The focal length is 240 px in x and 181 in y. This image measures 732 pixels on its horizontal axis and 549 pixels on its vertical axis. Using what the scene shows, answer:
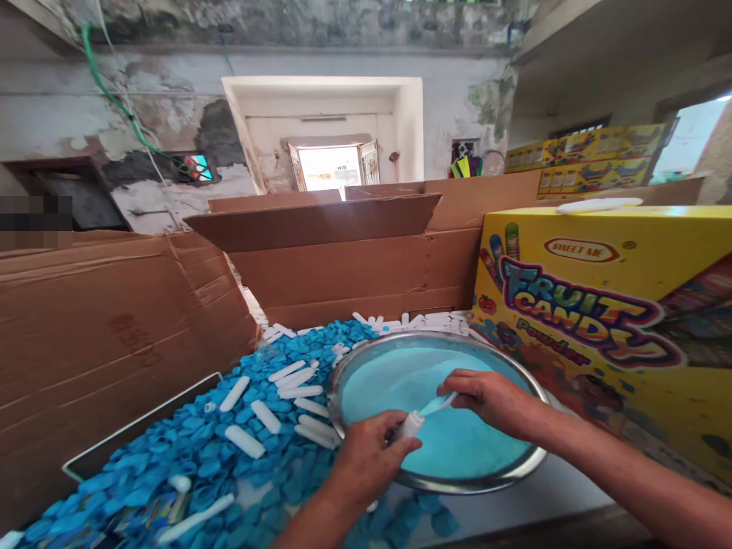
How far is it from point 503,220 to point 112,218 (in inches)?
197.11

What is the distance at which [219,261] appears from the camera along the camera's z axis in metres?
0.60

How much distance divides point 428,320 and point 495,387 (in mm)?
519

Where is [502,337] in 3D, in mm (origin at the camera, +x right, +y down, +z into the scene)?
(350, 213, 616)

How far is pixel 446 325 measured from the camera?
0.77m

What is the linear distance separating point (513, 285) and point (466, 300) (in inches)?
10.83

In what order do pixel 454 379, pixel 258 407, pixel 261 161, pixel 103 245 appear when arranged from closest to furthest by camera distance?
pixel 454 379 < pixel 103 245 < pixel 258 407 < pixel 261 161

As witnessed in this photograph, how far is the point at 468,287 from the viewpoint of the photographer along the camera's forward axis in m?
0.76

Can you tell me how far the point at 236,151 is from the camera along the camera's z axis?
2563 millimetres

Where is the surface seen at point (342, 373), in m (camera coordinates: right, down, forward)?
(-0.048, 0.279, 0.508)

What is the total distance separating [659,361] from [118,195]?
13.843 feet

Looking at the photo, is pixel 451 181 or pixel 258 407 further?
pixel 451 181

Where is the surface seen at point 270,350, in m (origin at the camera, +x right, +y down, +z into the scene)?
(-0.257, 0.271, 0.638)

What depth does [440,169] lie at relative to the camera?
298.6cm

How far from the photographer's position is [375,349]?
0.60 m

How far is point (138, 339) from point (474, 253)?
2.560ft

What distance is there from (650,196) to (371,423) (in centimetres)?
102.6

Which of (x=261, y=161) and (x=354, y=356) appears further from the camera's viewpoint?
(x=261, y=161)

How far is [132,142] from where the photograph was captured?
2254mm

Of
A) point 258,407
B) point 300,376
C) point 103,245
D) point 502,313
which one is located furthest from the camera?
point 502,313

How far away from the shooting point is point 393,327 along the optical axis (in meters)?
0.77

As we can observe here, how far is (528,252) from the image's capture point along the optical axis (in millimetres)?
486

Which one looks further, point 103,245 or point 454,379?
point 103,245
